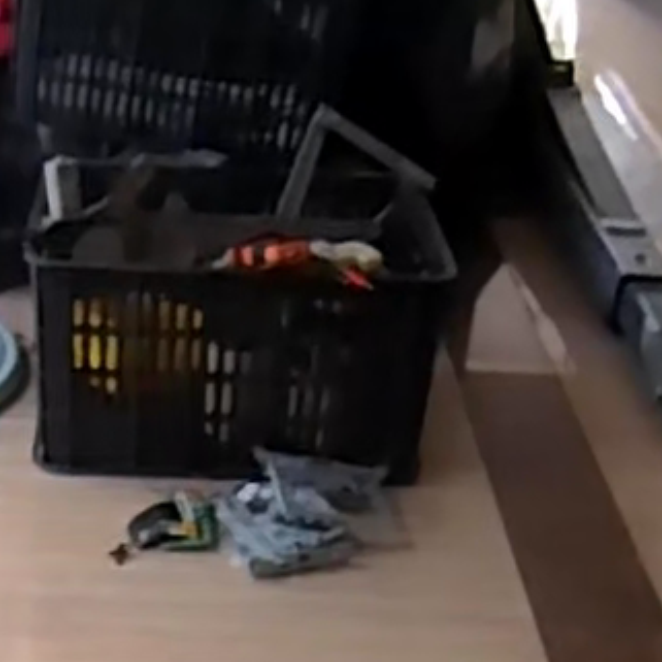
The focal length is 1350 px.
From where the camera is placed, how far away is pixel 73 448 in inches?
65.24

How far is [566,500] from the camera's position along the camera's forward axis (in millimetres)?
1743

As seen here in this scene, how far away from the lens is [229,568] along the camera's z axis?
1.506 m

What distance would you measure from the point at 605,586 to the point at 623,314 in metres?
0.628

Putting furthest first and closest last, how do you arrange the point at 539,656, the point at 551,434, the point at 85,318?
the point at 551,434, the point at 85,318, the point at 539,656

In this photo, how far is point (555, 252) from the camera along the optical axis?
2372 mm

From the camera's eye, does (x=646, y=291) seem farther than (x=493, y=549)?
Yes

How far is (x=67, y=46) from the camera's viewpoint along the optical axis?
2054 millimetres

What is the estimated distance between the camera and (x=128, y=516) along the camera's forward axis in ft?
5.197

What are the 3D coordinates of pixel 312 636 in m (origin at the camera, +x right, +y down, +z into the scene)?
(-0.019, 0.327, 1.428)

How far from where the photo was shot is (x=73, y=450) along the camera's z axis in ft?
5.436

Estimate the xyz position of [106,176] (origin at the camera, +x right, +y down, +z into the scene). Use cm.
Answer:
(-26.5, -18.2, 159.9)

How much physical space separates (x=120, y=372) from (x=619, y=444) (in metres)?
0.689

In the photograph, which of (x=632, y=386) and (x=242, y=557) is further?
(x=632, y=386)

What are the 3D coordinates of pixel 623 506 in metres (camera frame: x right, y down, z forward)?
(0.363, 0.219, 1.702)

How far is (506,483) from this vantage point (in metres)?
1.815

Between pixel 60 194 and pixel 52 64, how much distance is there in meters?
0.567

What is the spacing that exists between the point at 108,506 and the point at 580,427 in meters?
0.691

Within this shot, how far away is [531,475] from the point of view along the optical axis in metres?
1.832

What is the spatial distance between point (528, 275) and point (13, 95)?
0.957m

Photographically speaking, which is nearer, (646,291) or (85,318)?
(85,318)

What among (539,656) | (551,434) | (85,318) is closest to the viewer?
(539,656)

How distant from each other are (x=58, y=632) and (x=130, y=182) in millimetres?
542
